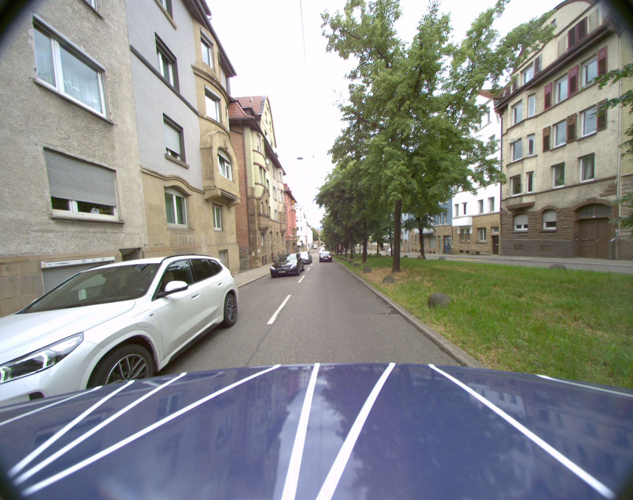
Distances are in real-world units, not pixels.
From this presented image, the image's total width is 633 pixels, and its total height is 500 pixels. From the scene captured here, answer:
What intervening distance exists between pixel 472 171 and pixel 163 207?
12.0m

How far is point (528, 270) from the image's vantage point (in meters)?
6.61

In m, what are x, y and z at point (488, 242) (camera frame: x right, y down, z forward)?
(18.65, -1.09, 24.34)

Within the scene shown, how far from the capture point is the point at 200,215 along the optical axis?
12.3 m

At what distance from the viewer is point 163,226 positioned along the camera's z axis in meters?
9.39

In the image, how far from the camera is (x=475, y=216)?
84.9ft

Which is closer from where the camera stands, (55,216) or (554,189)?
(55,216)

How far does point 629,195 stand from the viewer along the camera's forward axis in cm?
473

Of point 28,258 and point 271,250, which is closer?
point 28,258

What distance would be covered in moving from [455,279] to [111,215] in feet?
34.8

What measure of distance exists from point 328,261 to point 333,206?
170 inches

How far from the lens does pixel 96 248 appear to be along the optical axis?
21.5 feet

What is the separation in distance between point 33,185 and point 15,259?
1742 mm

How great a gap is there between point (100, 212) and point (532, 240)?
2784 centimetres

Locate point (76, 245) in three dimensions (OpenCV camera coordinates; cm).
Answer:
(-653, -19, 603)

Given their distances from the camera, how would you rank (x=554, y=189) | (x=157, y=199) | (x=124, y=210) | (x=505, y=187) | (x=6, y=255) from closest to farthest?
1. (x=6, y=255)
2. (x=124, y=210)
3. (x=157, y=199)
4. (x=554, y=189)
5. (x=505, y=187)

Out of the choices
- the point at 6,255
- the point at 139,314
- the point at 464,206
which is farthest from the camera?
the point at 464,206

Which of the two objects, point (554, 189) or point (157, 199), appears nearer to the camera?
point (157, 199)

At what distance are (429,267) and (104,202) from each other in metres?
11.4

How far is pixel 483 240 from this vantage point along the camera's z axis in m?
24.6

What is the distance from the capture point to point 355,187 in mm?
11823

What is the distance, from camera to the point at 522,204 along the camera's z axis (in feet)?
64.9

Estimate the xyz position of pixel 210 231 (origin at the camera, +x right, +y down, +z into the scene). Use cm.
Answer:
(-640, -128, 1331)
